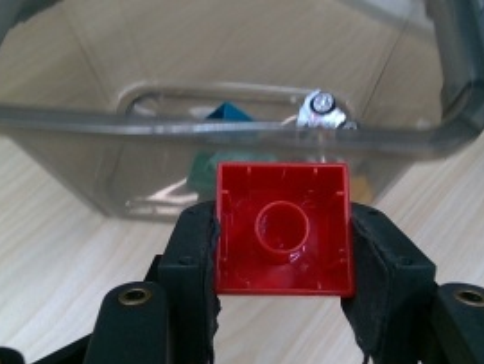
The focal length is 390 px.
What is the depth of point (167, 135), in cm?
14.8
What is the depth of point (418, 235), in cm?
26.5
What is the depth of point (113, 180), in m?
0.214
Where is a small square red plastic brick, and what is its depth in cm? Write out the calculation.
Position in the image: (257, 264)
Edge pixels: (285, 164), (285, 293)
Span in pixels = 293 − 164 = 129 px
Real span ≈ 3.3 cm
Distance = focal length × real span / span in pixels = 390 × 3.3 / 129 = 10.0 cm
